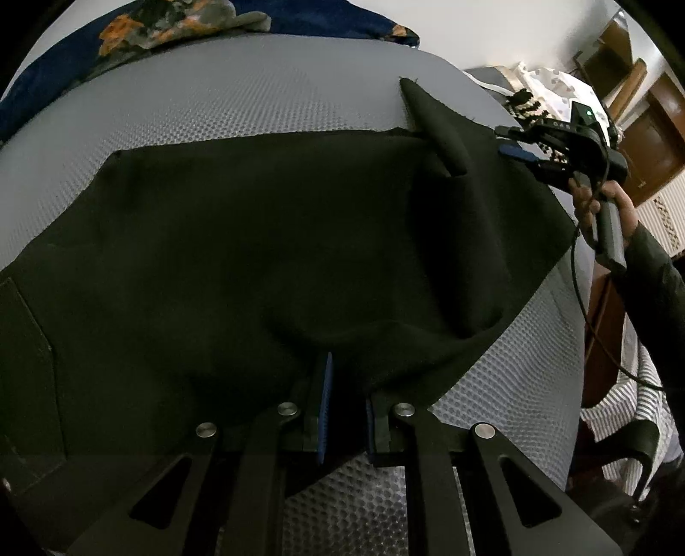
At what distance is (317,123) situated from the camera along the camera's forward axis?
0.657 ft

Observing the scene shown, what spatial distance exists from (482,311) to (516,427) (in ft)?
0.328

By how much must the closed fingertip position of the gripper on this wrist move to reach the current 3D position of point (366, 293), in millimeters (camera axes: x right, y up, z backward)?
(13, 32, -18)

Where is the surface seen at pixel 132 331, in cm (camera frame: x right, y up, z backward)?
(-10.8, -2.2, -10.2)

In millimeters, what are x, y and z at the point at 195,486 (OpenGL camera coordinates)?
(-36, -47, -42)

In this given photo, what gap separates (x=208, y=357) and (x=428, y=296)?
13.1cm

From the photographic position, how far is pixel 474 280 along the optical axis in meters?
0.163

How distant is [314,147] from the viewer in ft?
0.552

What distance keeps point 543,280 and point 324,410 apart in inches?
10.06

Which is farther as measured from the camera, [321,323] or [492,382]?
[492,382]

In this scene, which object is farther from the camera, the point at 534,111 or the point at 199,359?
the point at 534,111

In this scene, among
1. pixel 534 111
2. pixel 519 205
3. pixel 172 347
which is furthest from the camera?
pixel 534 111

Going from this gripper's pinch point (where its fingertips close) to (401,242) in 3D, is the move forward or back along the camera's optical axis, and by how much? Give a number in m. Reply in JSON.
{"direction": "forward", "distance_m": 0.038}

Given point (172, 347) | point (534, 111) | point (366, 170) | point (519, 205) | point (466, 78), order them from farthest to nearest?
point (534, 111) → point (466, 78) → point (519, 205) → point (366, 170) → point (172, 347)

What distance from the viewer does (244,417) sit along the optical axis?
106 mm

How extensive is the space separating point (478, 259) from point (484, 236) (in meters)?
0.018

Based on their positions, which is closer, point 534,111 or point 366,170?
point 366,170

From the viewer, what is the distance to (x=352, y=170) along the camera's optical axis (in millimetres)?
172

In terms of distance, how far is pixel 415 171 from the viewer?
0.183 meters

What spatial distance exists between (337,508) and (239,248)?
0.152 meters

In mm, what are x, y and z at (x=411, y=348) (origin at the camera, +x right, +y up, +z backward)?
(36, -32, -137)

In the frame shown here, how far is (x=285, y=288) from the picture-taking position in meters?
0.135

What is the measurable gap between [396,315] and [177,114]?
0.251 meters

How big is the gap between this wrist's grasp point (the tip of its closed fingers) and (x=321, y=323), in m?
0.021

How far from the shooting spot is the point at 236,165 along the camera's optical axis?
149mm

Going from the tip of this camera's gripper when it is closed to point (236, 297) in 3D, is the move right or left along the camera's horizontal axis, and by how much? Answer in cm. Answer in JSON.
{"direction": "left", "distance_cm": 5.5}

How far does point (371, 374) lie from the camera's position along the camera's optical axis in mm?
124
